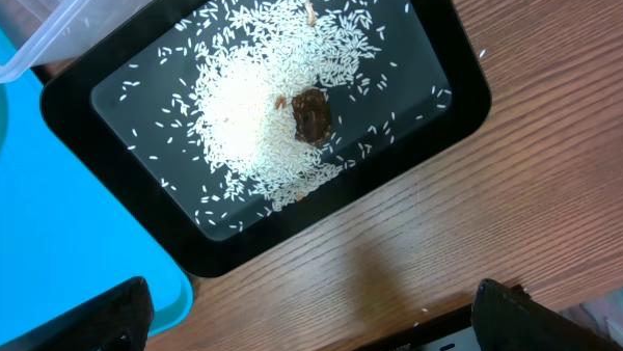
Which sits in front relative to the camera, the brown scrap at pixel (313,114) or the point at (549,167)?
Answer: brown scrap at pixel (313,114)
Roughly how far is the black tray at pixel (105,91) from the brown scrap at pixel (313,114) in the actual scene? Use cm. Number only.
Answer: 16.3
Need depth of the black tray at pixel (105,91) from the camera. Use cm. Number only.
Answer: 25.9
